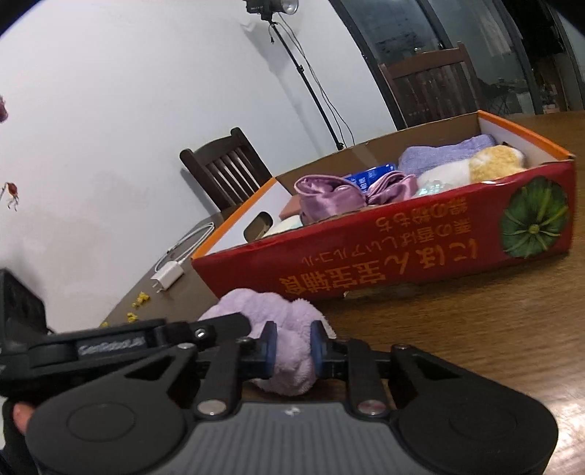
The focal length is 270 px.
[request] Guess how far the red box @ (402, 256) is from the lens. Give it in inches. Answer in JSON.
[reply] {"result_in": 6.5}
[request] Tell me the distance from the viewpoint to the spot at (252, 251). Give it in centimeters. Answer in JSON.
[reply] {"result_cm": 20.5}
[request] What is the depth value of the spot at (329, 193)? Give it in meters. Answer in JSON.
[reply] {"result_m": 0.192}
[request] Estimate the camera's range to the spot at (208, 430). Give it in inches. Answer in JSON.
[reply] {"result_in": 1.9}
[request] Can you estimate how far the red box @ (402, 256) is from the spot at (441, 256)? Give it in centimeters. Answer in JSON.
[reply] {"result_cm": 2.6}
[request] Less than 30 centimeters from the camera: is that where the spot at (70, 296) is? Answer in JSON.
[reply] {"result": false}
